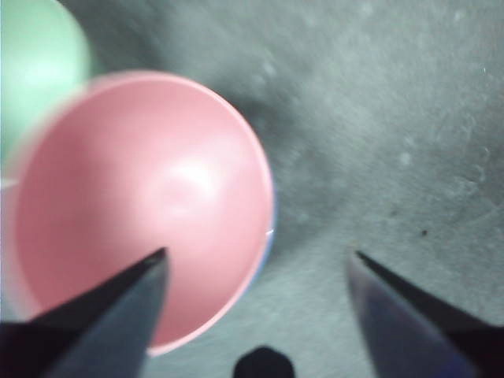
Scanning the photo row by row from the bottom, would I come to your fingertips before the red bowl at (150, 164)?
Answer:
Yes.
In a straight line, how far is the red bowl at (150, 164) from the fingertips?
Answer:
14.6 centimeters.
